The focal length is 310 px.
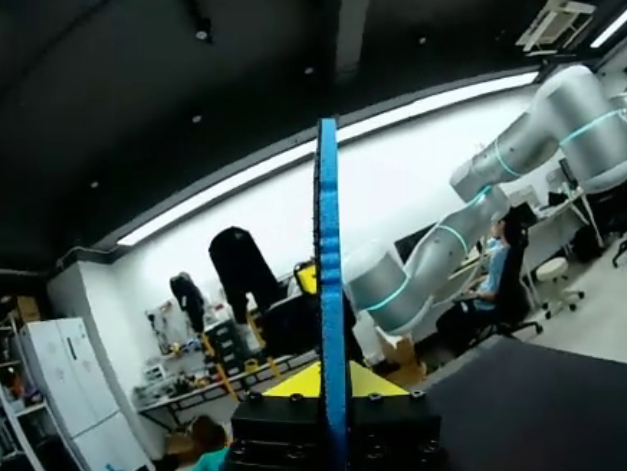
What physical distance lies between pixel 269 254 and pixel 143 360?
6.935ft

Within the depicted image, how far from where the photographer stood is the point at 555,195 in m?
2.826

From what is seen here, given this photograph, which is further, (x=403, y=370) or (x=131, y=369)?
(x=131, y=369)

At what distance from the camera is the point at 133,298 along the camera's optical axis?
3296 millimetres

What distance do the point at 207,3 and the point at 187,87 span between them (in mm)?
953

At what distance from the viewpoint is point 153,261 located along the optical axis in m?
3.371

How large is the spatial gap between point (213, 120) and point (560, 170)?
15.046ft

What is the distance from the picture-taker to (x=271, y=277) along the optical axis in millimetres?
2288

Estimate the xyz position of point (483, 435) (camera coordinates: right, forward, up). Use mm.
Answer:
(345, 453, -413)

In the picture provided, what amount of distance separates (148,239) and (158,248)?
8.01 inches

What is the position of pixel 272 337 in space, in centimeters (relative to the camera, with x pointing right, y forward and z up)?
(-5.3, 36.5, -12.8)

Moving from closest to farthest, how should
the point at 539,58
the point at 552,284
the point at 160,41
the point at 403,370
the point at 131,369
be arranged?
the point at 160,41 < the point at 403,370 < the point at 552,284 < the point at 131,369 < the point at 539,58

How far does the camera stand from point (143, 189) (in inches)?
121.11

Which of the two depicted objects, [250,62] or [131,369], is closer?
[250,62]

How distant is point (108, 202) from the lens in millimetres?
3053

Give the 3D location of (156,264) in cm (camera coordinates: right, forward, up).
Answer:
(-193.5, 336.0, -33.2)

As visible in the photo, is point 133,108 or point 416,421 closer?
point 416,421

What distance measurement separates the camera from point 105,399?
221.7cm

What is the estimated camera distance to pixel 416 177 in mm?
3346

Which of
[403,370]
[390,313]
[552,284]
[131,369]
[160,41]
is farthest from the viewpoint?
[131,369]

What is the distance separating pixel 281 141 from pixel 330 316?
3157mm

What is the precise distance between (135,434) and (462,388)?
3328mm

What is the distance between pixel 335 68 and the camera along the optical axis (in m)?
2.712
